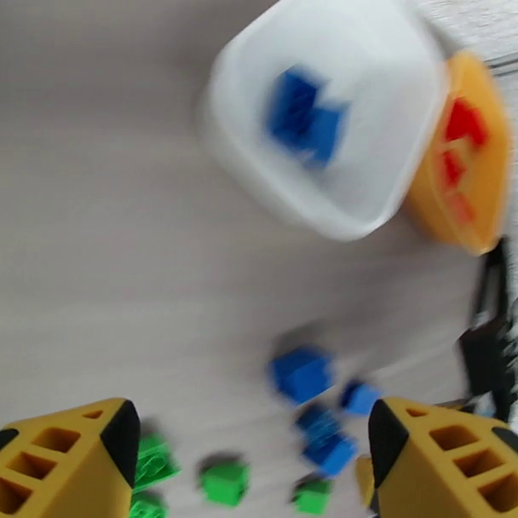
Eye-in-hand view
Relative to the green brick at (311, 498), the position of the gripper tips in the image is higher.
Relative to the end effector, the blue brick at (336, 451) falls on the right.
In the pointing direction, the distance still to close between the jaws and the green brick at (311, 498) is 81 mm.
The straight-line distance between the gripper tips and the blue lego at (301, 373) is 178 mm.
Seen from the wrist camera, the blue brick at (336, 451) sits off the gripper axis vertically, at 208 mm down.
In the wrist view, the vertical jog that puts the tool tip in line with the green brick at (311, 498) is 265 mm down.
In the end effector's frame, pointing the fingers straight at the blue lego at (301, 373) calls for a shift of 41 mm to the right and 116 mm down.
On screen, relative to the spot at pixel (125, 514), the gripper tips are higher.
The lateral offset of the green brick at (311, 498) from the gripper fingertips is 65 mm to the right.
